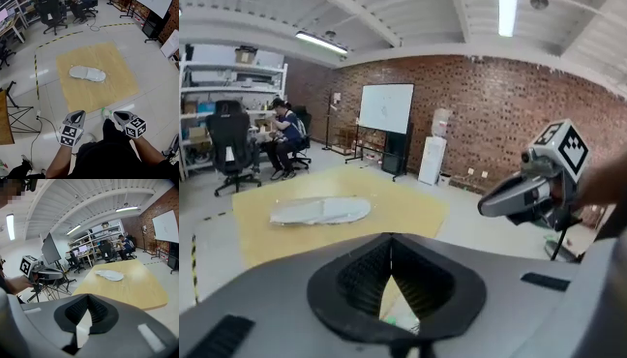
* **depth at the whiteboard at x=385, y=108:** 2.52 m
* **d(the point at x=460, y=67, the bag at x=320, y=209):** 2.98 m
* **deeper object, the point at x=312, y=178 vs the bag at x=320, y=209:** the point at x=312, y=178
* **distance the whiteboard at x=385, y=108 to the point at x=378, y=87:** 0.48 m
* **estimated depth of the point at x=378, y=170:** 2.95 m
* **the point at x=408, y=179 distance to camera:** 2.77 m
